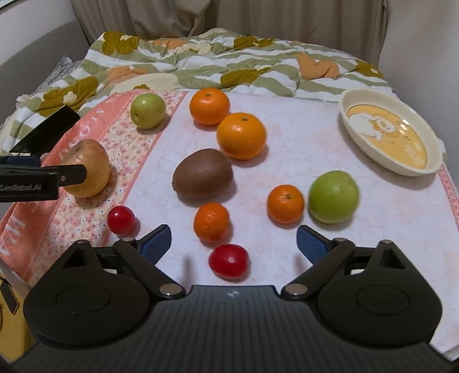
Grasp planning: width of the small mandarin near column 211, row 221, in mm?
Approximately 33 mm.
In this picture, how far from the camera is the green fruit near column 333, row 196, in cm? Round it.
I'd estimate 18 cm.
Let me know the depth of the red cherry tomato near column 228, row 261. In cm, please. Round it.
Close to 16 cm.
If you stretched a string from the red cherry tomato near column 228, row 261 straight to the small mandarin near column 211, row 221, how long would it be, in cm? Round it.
About 4 cm, straight-line.
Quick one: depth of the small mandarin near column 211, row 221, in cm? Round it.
It's about 18 cm away.
